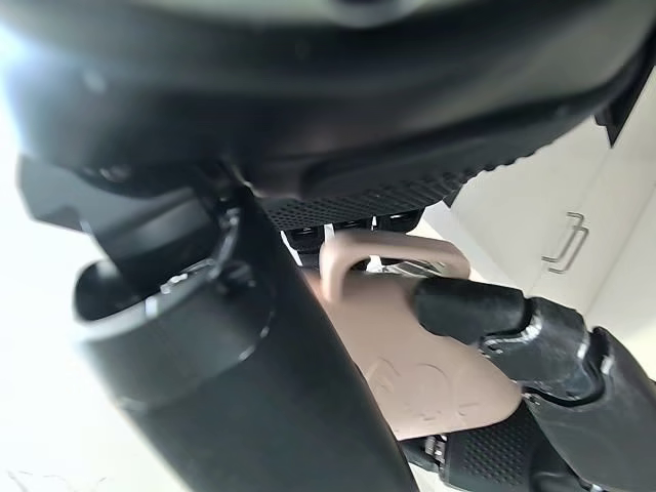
(1) Depth to the spot at (241, 404), please. (in centimetres)
Solution: Looks like 6.6 centimeters.
(2) The spot at (178, 274) — depth? (in centimetres)
Solution: 6.2 centimeters or so.
(3) How far does the spot at (221, 399) lie from the point of view of this shot? (in centimetres)
Solution: Close to 6.5 centimeters.
(4) Need depth of the spot at (85, 103) from the camera. (in centimetres)
Solution: 4.9 centimeters, roughly.
(5) Estimate, in the real 3D scene, the distance from the spot at (400, 60) to the spot at (178, 274). (in centimetres)
Solution: They're about 5.7 centimeters apart.
